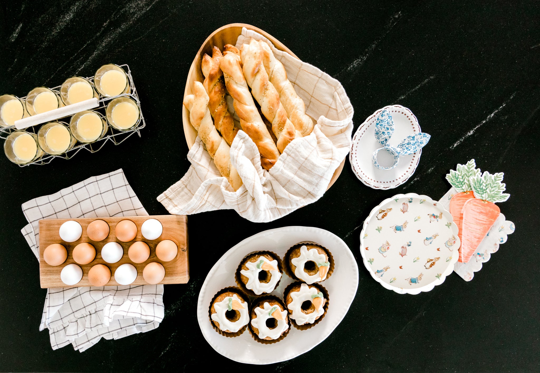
1. What's the biggest dimension of the wooden bowl, in mm? Leave out the unit.
364
2. What's the biggest dimension of the wooden egg holder tray, in mm? Leave out the unit.
300
3. The white scalloped plate seen at 295,337 width, in mm? Leave out the unit.
367
4. Quick one: is the beige woven kitchen towel seen at 290,165 under 250 mm wide?
No
5. Which is further off, the white scalloped plate seen at 295,337 or the wooden bowl?
white scalloped plate
6. Measure the straight-line distance from the beige woven kitchen towel seen at 290,165 to the white scalloped plate seen at 295,337. Use mm. Leave out the unit.
398
